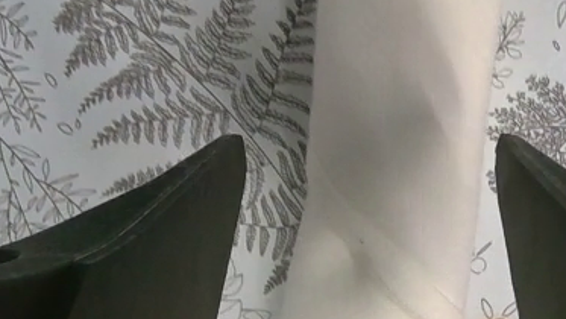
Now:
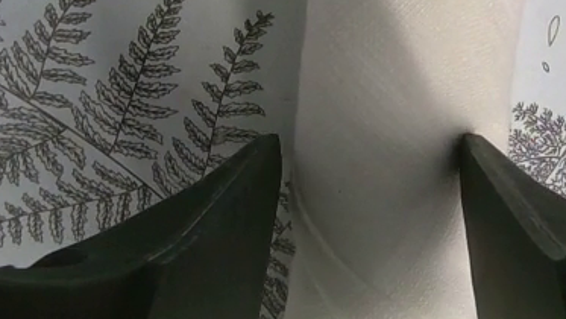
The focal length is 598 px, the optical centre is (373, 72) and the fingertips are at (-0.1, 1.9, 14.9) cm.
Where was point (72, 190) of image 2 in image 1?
[175, 107]
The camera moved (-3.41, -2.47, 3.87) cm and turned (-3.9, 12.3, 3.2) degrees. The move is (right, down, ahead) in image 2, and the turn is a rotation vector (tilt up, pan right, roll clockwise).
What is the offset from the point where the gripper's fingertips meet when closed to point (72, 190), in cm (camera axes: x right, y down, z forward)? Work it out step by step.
In image 1: (175, 107)
Lens distortion: small
With the camera's turn undone = (175, 107) rotated by (3.9, -12.3, -3.2) degrees = (21, 84)
Disparity in y = 84 - 190 = -106 px
Pixels from centre = 84 - 72 = 12 px
Depth = (focal length × move down - pixels from centre × move ahead) / disparity = (598 × (-2.47) - 12 × 3.87) / (-106) = (-1477.06 - 46.44) / (-106) = -1523.5 / (-106) = 14.4 cm
Right of the camera = (x - centre x) × depth / focal length = (72 - 373) × 14.4 / 598 = -7.2 cm
Down from the camera = (y - centre y) × depth / focal length = (190 - 72) × 14.4 / 598 = 2.8 cm
From the fingertips = (right, down, depth) - fingertips = (-7.2, 2.8, 14.4) - (-0.1, 1.9, 14.9) = (-7.1, 0.9, -0.5) cm
Between the fingers? no
